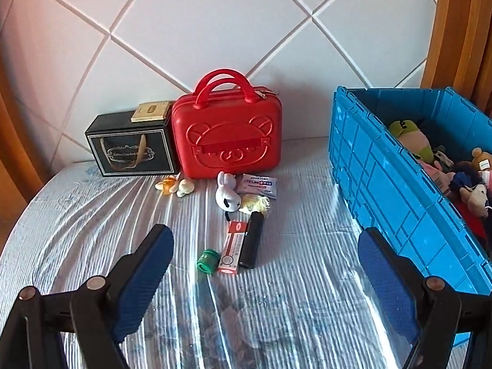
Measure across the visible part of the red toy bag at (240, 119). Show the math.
Physical size ≈ 28.6 cm
Opposite edges: (172, 129), (281, 114)
Size in pixels = √((281 - 172)² + (129 - 114)²) = 110 px
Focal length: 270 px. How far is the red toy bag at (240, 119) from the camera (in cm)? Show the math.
Distance from the camera = focal length · physical size / size in pixels = 270 · 28.6 / 110 = 70.2 cm
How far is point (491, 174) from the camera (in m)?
0.400
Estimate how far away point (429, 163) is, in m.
0.607
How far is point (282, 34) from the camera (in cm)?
72.1
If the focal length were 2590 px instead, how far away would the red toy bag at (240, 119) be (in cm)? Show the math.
Distance from the camera = focal length · physical size / size in pixels = 2590 · 28.6 / 110 = 673.4 cm
